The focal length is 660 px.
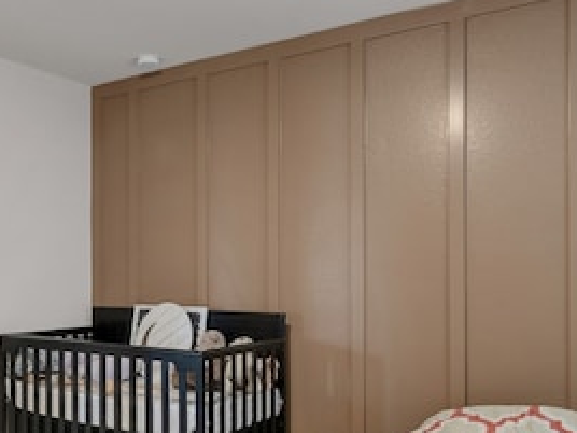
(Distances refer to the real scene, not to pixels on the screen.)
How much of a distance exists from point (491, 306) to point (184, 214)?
1.70 m

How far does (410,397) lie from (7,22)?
2.56 meters

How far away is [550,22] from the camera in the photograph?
2958mm

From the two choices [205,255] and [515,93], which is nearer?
[515,93]

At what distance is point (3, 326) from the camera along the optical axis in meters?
3.38

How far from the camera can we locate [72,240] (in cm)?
391

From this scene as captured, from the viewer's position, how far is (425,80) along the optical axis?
10.4ft

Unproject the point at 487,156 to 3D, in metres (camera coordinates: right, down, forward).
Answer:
(0.82, -0.24, 3.02)

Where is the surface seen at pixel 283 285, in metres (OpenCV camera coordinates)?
(-0.04, 0.36, 3.41)

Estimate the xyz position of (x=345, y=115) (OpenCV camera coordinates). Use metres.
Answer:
(0.25, -0.48, 3.34)

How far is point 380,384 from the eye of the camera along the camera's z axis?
313 centimetres

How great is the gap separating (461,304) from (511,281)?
22 cm

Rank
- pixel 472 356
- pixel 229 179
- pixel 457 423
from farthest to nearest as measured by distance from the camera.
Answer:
pixel 229 179, pixel 472 356, pixel 457 423

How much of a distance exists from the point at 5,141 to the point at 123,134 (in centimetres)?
74

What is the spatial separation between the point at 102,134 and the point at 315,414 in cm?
215

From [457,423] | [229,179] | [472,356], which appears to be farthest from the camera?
[229,179]

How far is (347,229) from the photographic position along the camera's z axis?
10.8 feet

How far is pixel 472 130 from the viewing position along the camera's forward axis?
3058mm

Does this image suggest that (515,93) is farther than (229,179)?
No

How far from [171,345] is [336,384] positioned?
0.86m

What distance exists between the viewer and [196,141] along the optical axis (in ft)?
12.2

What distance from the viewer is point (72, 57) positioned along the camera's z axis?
11.7 ft

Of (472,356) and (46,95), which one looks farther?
(46,95)
